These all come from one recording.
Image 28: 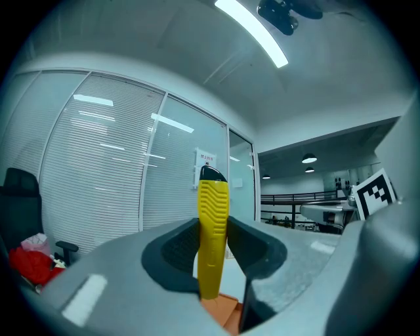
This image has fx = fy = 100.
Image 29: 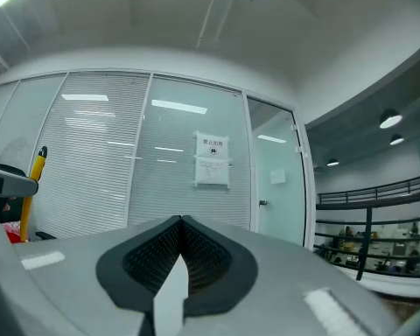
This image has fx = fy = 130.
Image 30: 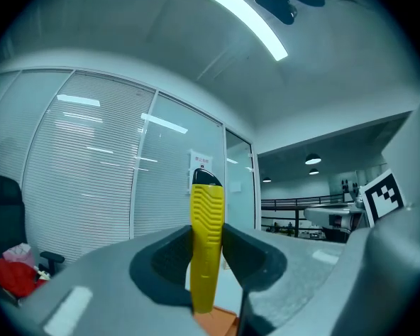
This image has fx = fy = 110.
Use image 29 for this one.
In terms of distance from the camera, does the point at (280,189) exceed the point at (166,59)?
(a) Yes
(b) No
a
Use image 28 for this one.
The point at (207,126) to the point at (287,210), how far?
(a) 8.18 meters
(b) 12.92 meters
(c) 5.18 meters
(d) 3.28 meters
c
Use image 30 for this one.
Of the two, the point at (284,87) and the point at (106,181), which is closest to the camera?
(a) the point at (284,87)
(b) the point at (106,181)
b
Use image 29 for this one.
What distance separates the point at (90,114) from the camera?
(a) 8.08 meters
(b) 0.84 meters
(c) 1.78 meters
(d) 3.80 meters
b
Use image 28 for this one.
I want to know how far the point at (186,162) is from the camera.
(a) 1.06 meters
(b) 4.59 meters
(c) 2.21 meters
a
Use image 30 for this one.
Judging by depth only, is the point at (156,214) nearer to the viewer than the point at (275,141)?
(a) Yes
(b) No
a
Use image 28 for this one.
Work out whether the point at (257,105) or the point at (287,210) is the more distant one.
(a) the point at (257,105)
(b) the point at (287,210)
b
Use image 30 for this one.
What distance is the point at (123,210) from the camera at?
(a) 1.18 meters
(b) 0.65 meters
b
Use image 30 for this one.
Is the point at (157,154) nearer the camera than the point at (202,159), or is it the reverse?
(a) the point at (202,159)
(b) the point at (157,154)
b
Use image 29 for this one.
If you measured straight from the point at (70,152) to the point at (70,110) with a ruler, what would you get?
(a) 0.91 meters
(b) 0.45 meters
b
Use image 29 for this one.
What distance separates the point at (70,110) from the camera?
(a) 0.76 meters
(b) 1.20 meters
a
